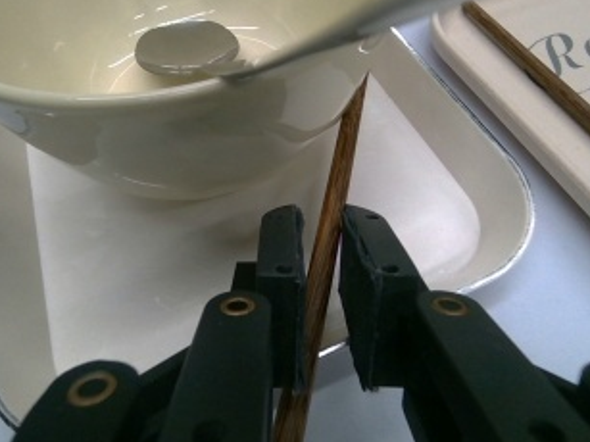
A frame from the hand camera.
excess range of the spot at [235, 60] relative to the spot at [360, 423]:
50 mm
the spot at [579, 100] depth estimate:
152 mm
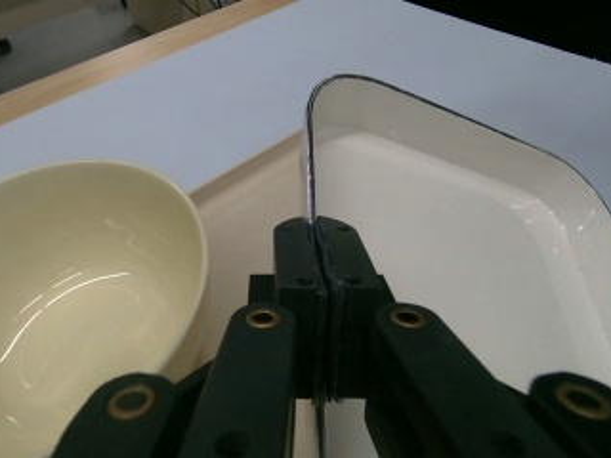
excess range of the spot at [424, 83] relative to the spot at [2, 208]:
177 mm
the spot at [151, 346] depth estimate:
183 mm
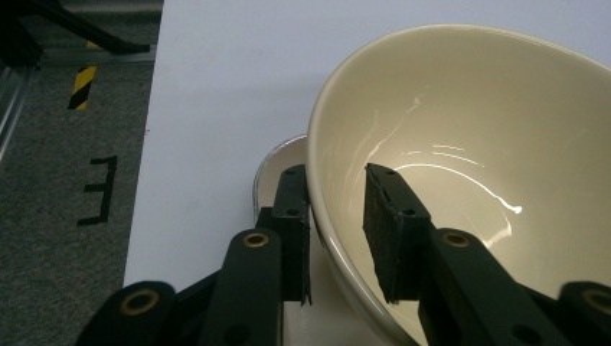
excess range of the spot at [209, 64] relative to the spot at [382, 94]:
70 mm
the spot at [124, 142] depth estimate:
874 mm
